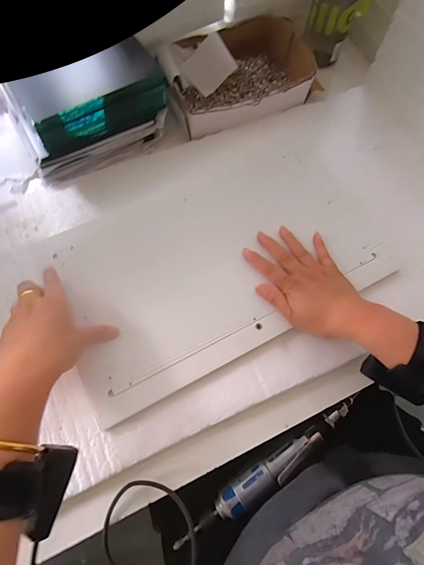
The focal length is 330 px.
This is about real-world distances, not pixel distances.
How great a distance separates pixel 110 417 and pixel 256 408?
170 millimetres

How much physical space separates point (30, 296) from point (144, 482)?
237 millimetres

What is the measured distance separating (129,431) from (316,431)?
22.9cm

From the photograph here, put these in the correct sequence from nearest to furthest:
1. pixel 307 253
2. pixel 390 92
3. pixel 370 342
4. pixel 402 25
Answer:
pixel 370 342 < pixel 307 253 < pixel 402 25 < pixel 390 92

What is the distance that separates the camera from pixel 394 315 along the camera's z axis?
1.141 feet

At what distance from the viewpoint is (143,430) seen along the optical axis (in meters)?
0.372

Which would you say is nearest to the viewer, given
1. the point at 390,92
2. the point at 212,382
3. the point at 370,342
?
the point at 370,342

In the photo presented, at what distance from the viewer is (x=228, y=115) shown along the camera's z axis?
1.701ft

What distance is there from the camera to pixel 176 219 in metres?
0.542

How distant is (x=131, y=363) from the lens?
38.7 centimetres

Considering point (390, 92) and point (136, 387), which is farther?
point (390, 92)

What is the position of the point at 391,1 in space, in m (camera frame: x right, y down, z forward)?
(0.319, -0.499, 0.587)

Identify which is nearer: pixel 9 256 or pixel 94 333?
pixel 94 333

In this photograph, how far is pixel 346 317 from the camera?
35.4 centimetres

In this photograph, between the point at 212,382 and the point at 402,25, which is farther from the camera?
the point at 402,25

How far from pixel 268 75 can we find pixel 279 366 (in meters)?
0.508

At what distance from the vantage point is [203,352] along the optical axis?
1.308 feet

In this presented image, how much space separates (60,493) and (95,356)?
0.135 m

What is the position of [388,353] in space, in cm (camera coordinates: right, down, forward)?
(18.1, 7.2, 33.9)

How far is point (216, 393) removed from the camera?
385 mm

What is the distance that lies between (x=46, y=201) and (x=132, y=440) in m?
0.350

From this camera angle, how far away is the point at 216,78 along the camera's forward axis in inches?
22.27

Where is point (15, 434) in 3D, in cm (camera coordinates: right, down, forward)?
(-15.5, 11.9, 26.0)
